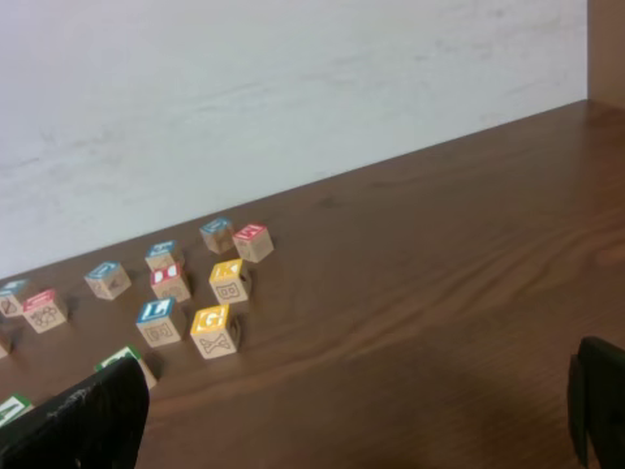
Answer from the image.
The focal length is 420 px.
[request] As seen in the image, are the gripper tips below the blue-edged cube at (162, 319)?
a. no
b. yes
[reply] b
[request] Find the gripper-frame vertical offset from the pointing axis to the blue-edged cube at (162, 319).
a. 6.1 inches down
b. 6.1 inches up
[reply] a
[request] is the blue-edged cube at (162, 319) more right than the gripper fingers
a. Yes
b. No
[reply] b
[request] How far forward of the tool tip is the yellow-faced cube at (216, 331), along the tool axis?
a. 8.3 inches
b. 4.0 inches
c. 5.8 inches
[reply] a
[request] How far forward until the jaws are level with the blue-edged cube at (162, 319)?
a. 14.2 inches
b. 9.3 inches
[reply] b
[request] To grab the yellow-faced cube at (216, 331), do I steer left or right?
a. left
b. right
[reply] a
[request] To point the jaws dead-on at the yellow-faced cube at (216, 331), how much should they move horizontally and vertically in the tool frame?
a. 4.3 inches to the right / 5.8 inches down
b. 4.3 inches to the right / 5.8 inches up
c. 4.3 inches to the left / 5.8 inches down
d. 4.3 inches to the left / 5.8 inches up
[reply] c
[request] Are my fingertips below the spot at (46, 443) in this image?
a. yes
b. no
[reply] b
